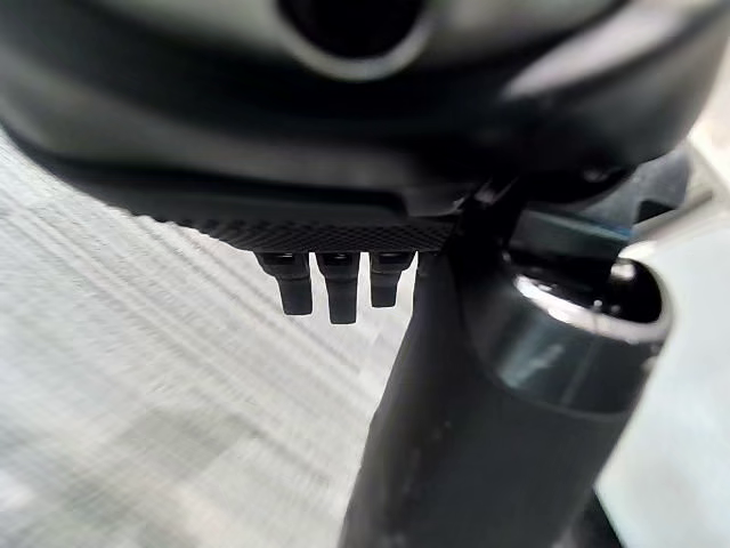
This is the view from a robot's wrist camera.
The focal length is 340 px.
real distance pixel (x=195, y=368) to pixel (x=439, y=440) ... 19 in
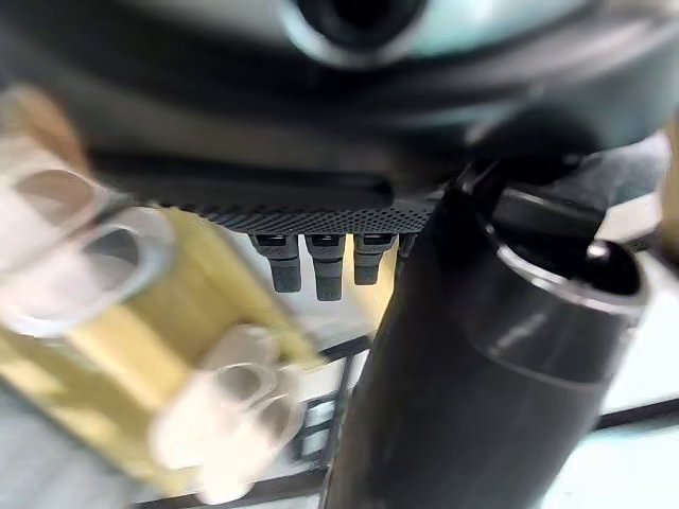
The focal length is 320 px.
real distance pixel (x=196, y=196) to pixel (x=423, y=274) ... 2 in
